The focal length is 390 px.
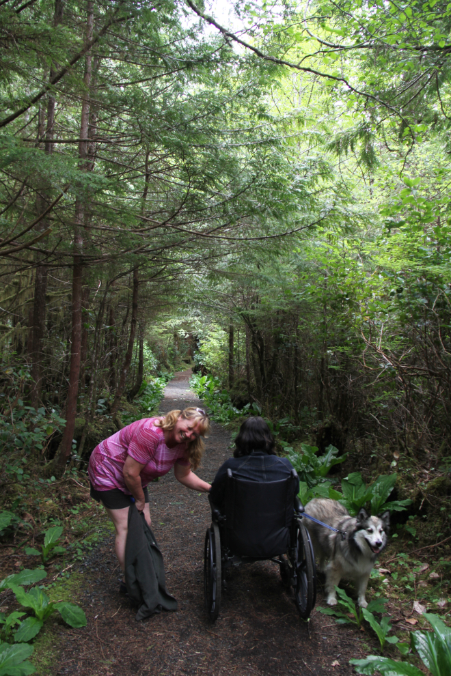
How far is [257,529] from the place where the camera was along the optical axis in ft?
8.95

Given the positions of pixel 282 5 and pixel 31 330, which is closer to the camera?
pixel 282 5

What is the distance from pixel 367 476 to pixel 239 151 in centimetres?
469

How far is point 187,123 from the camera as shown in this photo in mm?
4367

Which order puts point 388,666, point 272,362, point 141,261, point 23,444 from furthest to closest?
1. point 272,362
2. point 141,261
3. point 23,444
4. point 388,666

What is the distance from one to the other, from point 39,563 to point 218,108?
524 cm

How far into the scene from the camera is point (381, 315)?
4695 millimetres

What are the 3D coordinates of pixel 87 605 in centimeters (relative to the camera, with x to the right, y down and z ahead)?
(-109, 210, 304)

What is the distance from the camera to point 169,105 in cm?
464

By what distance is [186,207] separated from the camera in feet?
15.0

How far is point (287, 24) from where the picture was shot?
15.7ft

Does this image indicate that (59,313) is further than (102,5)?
Yes

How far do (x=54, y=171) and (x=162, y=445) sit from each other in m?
2.29

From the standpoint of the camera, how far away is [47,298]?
7266mm

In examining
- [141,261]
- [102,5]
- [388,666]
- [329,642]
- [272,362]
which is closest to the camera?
[388,666]

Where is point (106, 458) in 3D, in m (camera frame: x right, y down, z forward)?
(-0.92, 0.93, 2.98)

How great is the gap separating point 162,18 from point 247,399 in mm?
9029

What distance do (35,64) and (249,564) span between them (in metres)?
4.74

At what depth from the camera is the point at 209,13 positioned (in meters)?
4.39

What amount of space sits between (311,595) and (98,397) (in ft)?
21.2

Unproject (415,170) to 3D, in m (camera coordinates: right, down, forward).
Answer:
(4.71, -4.16, 9.58)

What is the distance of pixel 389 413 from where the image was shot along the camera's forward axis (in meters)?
4.80

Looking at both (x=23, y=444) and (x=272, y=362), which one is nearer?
(x=23, y=444)
